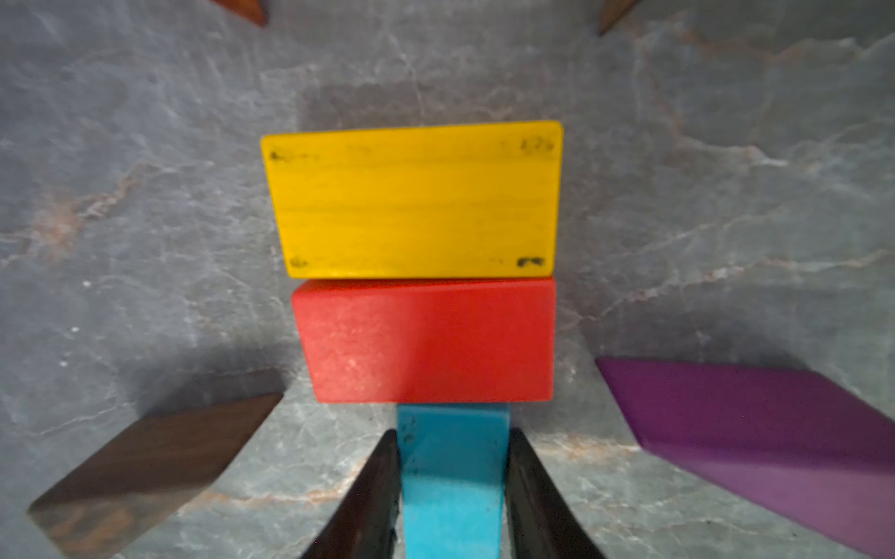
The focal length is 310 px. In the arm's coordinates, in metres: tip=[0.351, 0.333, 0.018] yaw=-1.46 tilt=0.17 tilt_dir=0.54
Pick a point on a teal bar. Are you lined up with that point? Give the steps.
Teal bar: pixel (452, 465)
Going straight down, the gripper lands at: (450, 452)
Offset right in the picture ~ 0.001 m
Offset up in the picture ~ 0.004 m
Picture right, in the arm's axes = (cos(yaw), sin(yaw)) = (cos(-1.46), sin(-1.46)) = (0.111, -0.994)
Picture up, in the arm's axes = (-sin(yaw), cos(yaw)) = (0.994, 0.111)
Move = offset right * picture right + offset up * picture up = 0.001 * (0.111, -0.994) + 0.004 * (0.994, 0.111) = (0.004, -0.001) m
Target = tip + move = (0.351, 0.333) + (0.004, -0.001) = (0.355, 0.332) m
Length of the move = sqrt(0.004**2 + (-0.001)**2) = 0.004 m
Lined up (within 0.02 m)? 0.004 < 0.02, so yes
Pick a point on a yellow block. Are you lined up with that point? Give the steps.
Yellow block: pixel (414, 201)
Going straight down, the gripper lands at: (450, 452)
Offset right in the picture ~ -0.007 m
Offset up in the picture ~ 0.070 m
Picture right, in the arm's axes = (cos(yaw), sin(yaw)) = (cos(-1.46), sin(-1.46)) = (0.111, -0.994)
Picture up, in the arm's axes = (-sin(yaw), cos(yaw)) = (0.994, 0.111)
Move = offset right * picture right + offset up * picture up = -0.007 * (0.111, -0.994) + 0.070 * (0.994, 0.111) = (0.069, 0.015) m
Target = tip + move = (0.351, 0.333) + (0.069, 0.015) = (0.420, 0.348) m
Length of the move = sqrt(0.069**2 + 0.015**2) = 0.071 m
Lined up (within 0.02 m)? 0.071 >= 0.02, so no
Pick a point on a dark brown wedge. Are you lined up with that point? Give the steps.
Dark brown wedge: pixel (145, 465)
Going straight down, the gripper lands at: (450, 452)
Offset right in the picture ~ -0.082 m
Offset up in the picture ~ 0.004 m
Picture right, in the arm's axes = (cos(yaw), sin(yaw)) = (cos(-1.46), sin(-1.46)) = (0.111, -0.994)
Picture up, in the arm's axes = (-sin(yaw), cos(yaw)) = (0.994, 0.111)
Move = offset right * picture right + offset up * picture up = -0.082 * (0.111, -0.994) + 0.004 * (0.994, 0.111) = (-0.005, 0.082) m
Target = tip + move = (0.351, 0.333) + (-0.005, 0.082) = (0.346, 0.415) m
Length of the move = sqrt((-0.005)**2 + 0.082**2) = 0.082 m
Lined up (within 0.02 m)? 0.082 >= 0.02, so no
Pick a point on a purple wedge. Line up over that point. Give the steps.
Purple wedge: pixel (755, 445)
Going straight down, the gripper lands at: (450, 452)
Offset right in the picture ~ 0.064 m
Offset up in the picture ~ 0.026 m
Picture right, in the arm's axes = (cos(yaw), sin(yaw)) = (cos(-1.46), sin(-1.46)) = (0.111, -0.994)
Picture up, in the arm's axes = (-sin(yaw), cos(yaw)) = (0.994, 0.111)
Move = offset right * picture right + offset up * picture up = 0.064 * (0.111, -0.994) + 0.026 * (0.994, 0.111) = (0.033, -0.061) m
Target = tip + move = (0.351, 0.333) + (0.033, -0.061) = (0.384, 0.272) m
Length of the move = sqrt(0.033**2 + (-0.061)**2) = 0.069 m
Lined up before the move (within 0.02 m)? 0.069 >= 0.02, so no
